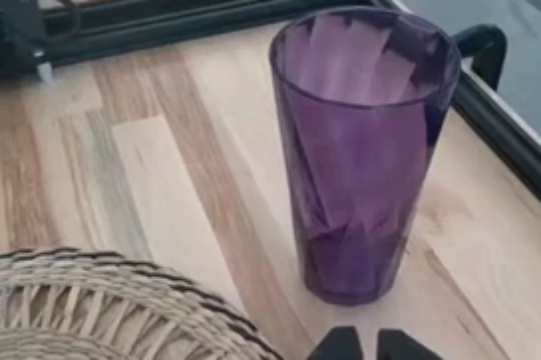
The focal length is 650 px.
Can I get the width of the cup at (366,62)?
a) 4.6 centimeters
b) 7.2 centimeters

b)

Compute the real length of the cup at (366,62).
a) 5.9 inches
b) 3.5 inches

a)

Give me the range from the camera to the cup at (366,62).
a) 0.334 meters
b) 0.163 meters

a)

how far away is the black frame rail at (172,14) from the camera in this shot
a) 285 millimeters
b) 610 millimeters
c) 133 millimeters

b)

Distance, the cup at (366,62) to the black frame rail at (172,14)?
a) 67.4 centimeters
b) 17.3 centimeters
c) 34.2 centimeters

c)

